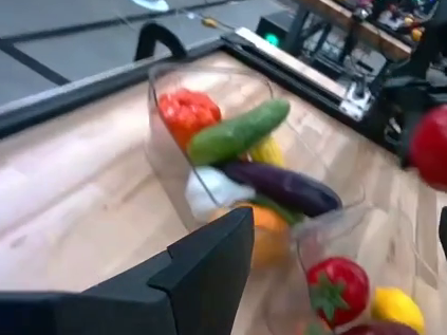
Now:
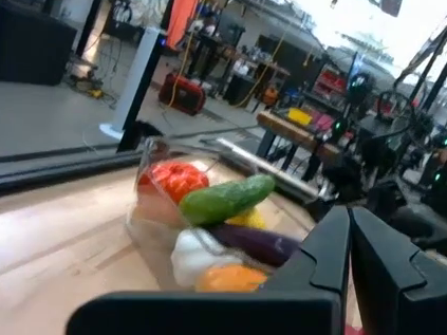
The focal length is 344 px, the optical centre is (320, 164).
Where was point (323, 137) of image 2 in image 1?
[362, 14]
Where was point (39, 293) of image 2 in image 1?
[75, 230]
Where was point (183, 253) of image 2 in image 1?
[195, 194]
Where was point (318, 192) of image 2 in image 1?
[345, 94]
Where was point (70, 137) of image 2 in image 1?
[101, 8]
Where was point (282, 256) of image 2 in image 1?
[289, 196]
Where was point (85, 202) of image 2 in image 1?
[105, 128]
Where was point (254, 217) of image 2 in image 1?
[268, 145]
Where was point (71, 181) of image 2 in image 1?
[90, 104]
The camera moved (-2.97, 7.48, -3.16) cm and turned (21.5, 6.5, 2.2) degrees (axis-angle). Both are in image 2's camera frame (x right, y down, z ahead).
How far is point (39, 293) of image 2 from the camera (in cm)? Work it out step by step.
Match in image 1: (75, 230)
Lens distortion: small
Without the rotation = (75, 230) rotated by (-21.5, -6.5, -2.2) degrees = (-37, 413)
Shift in y = 413 - 293 = 120 px
Pixels from centre = 413 - 164 = 249 px
Depth = (focal length * move down - pixels from centre * move ahead) / shift = (344 * 7.48 - 249 * (-3.16)) / 120 = (2573.12 - (-786.84)) / 120 = 3359.96 / 120 = 28.0 cm
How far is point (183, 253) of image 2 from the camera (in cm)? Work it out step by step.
Match in image 1: (195, 194)
Lens distortion: small
Without the rotation = (195, 194) rotated by (-21.5, -6.5, -2.2) degrees = (134, 348)
Shift in y = 348 - 253 = 95 px
Pixels from centre = 348 - 164 = 184 px
Depth = (focal length * move down - pixels from centre * move ahead) / shift = (344 * 7.48 - 184 * (-3.16)) / 95 = (2573.12 - (-581.44)) / 95 = 3154.56 / 95 = 33.2 cm
